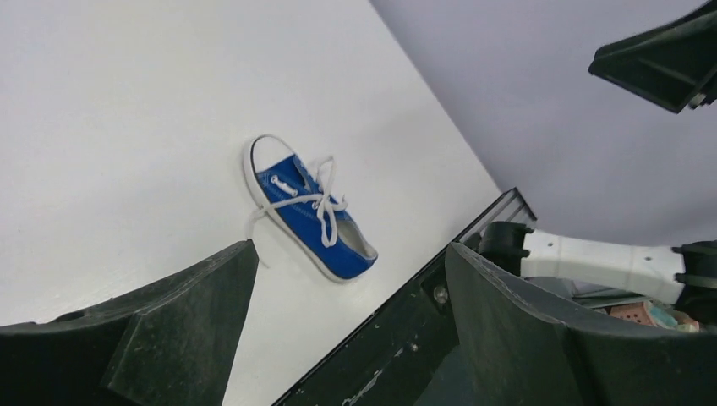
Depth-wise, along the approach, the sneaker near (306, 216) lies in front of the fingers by 23.1 cm.
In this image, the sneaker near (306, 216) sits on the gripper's left.
